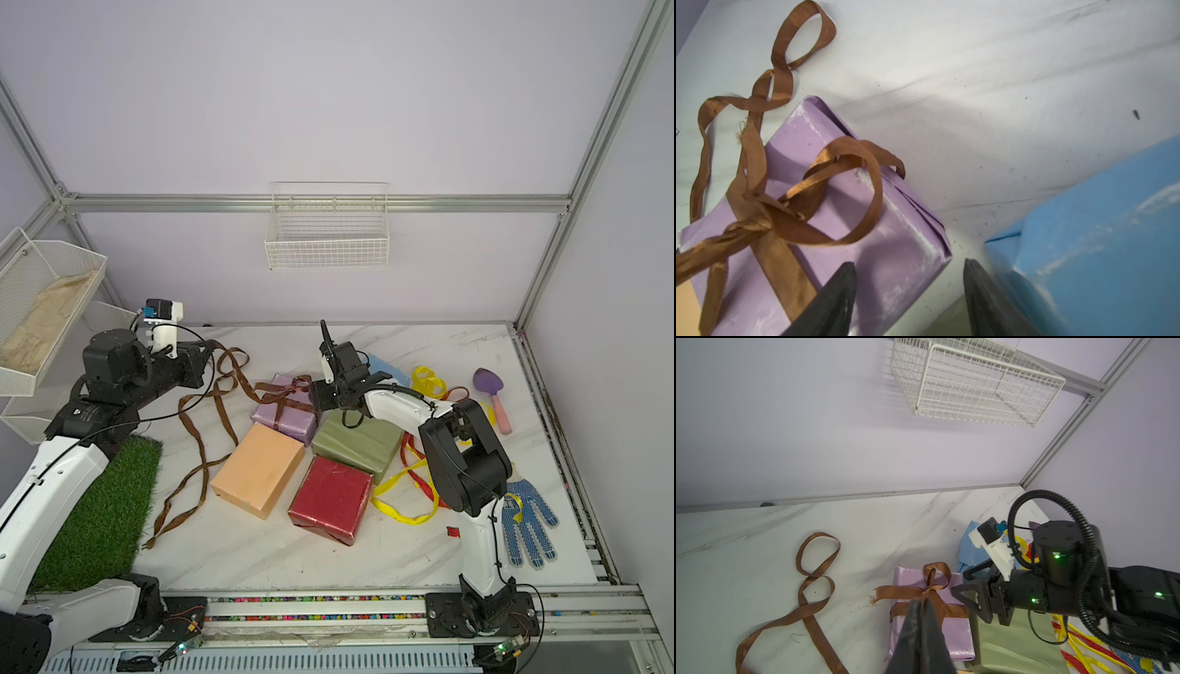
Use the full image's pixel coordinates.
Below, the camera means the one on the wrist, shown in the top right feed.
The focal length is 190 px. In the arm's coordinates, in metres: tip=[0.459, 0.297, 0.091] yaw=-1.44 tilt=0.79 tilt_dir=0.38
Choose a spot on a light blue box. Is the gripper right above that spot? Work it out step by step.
Light blue box: at (1093, 247)
Going straight down, the gripper lands at: (908, 272)
Gap right in the picture ≈ 0.076 m
Gap up in the picture ≈ 0.013 m
Picture right, in the arm's axes = (cos(yaw), sin(yaw)) = (cos(-1.44), sin(-1.44)) = (0.130, -0.991)
Picture up, in the arm's axes = (-sin(yaw), cos(yaw)) = (0.991, 0.130)
Move = gap right × picture right + gap up × picture up = 0.076 × (0.130, -0.991) + 0.013 × (0.991, 0.130) = (0.023, -0.074) m
New position = tip + move = (0.459, 0.297) + (0.023, -0.074) = (0.482, 0.223) m
Length of the move = √(0.023² + (-0.074)²) = 0.077 m
Lined up (within 0.02 m)? 0.077 ≥ 0.02, so no
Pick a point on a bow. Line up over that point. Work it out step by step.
Bow: at (845, 163)
Going straight down, the gripper lands at: (908, 272)
Gap right in the picture ≈ -0.032 m
Gap up in the picture ≈ 0.051 m
Picture right, in the arm's axes = (cos(yaw), sin(yaw)) = (cos(-1.44), sin(-1.44)) = (0.130, -0.991)
Picture up, in the arm's axes = (-sin(yaw), cos(yaw)) = (0.991, 0.130)
Move = gap right × picture right + gap up × picture up = -0.032 × (0.130, -0.991) + 0.051 × (0.991, 0.130) = (0.046, 0.038) m
New position = tip + move = (0.459, 0.297) + (0.046, 0.038) = (0.505, 0.335) m
Length of the move = √(0.046² + 0.038²) = 0.060 m
Lined up to begin with (within 0.02 m)? 0.060 ≥ 0.02, so no
